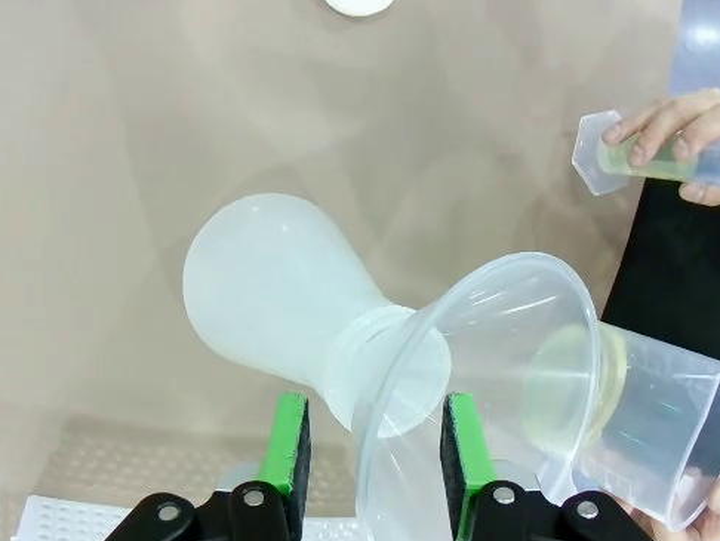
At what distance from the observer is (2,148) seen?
0.818 ft

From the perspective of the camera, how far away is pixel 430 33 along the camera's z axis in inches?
13.69

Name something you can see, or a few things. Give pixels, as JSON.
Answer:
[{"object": "funnel", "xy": [501, 328]}, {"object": "conical flask", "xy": [265, 291]}, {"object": "clear beaker", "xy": [665, 423]}, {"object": "pale yellow solutions", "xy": [565, 392]}]

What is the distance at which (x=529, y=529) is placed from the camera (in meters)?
0.099

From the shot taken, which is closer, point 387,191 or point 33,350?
point 33,350

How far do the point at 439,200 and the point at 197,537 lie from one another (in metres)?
0.309

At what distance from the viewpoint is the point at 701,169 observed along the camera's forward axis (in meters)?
0.309

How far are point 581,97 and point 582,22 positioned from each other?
68mm

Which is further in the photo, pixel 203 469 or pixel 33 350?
pixel 203 469

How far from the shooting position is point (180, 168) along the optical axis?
0.296 m

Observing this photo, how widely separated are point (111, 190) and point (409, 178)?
7.56 inches

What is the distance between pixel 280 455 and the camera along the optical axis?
0.122 metres

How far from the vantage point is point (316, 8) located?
31.2 cm

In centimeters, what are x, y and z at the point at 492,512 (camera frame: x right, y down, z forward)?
(2.6, 4.8, 9.8)

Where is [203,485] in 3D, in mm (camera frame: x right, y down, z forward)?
(-106, 145, 336)

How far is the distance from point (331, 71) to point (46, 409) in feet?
0.899

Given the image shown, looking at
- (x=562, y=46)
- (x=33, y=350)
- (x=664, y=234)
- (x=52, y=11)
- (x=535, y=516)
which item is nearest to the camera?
(x=535, y=516)

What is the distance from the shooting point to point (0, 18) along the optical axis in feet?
0.764
